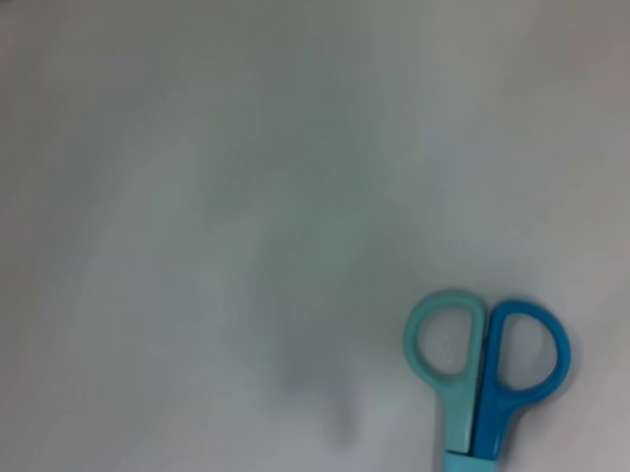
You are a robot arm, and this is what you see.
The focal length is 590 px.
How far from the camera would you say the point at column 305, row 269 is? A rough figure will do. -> about 0.21 m
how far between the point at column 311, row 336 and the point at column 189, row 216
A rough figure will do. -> about 0.06 m
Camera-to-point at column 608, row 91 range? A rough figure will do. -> about 0.19 m
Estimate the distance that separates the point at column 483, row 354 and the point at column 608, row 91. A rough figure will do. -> about 0.09 m
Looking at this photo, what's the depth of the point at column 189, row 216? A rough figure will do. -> about 0.22 m
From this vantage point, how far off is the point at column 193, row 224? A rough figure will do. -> about 0.22 m
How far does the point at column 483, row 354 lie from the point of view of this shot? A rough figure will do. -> about 0.20 m
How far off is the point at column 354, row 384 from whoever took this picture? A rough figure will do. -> about 0.21 m
